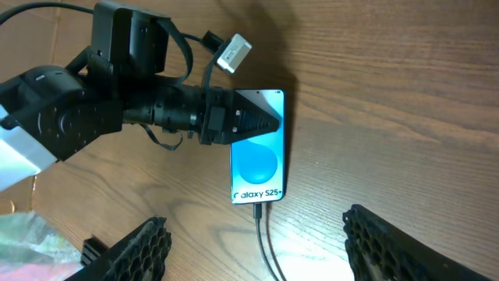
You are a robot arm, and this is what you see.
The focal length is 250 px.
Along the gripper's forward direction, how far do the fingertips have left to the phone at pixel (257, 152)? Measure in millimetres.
The fingertips would draw even with the phone at pixel (257, 152) after a forward move of 240 mm.

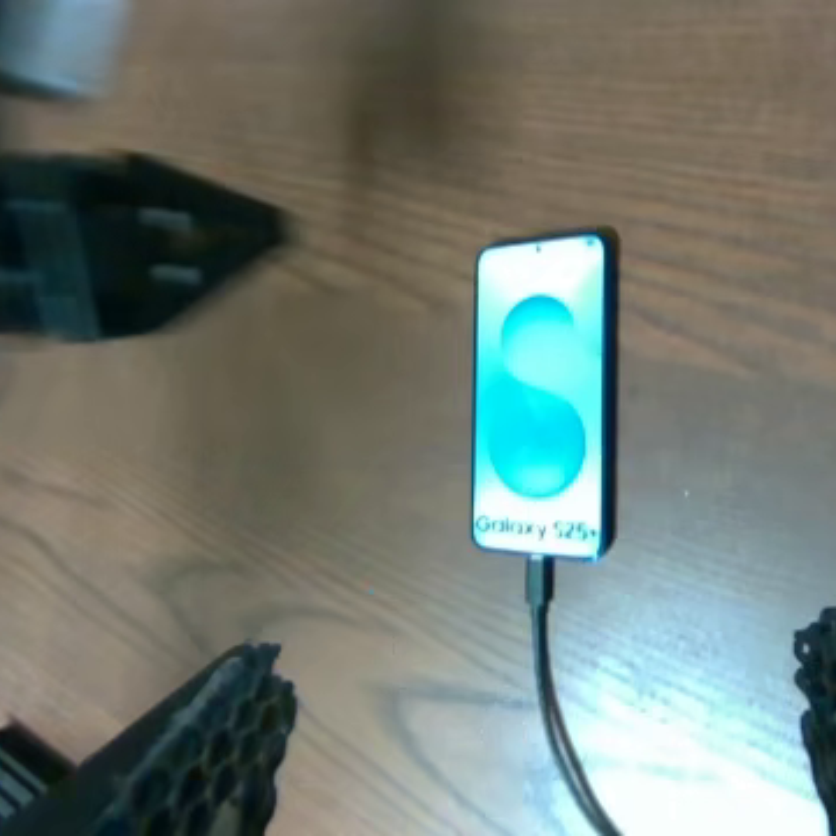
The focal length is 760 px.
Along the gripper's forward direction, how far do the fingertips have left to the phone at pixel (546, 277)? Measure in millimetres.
The fingertips would draw even with the phone at pixel (546, 277) after a forward move of 299 mm.

